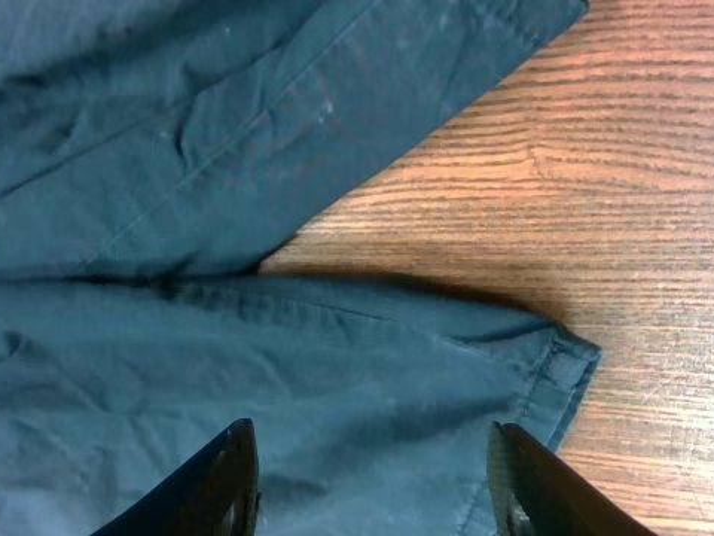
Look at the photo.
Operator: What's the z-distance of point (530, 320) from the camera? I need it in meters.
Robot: 0.152 m
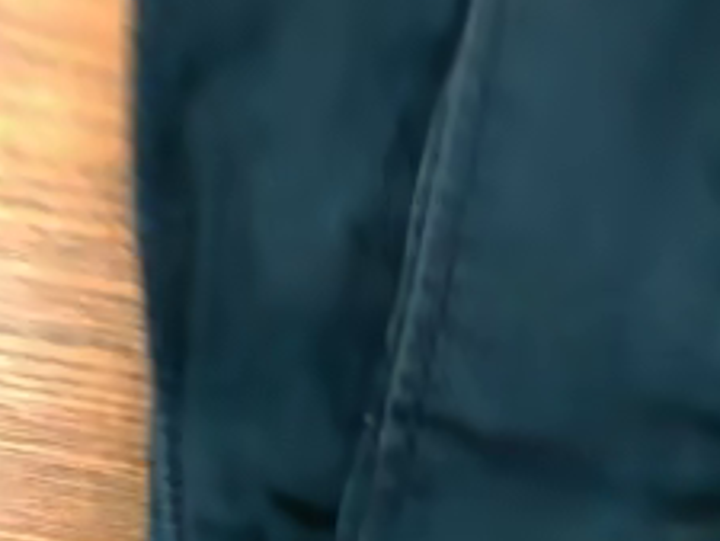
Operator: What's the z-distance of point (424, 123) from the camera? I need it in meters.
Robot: 0.120 m
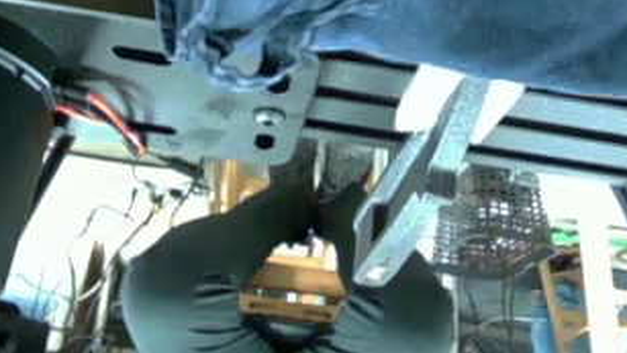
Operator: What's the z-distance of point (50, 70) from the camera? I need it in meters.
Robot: 0.153 m
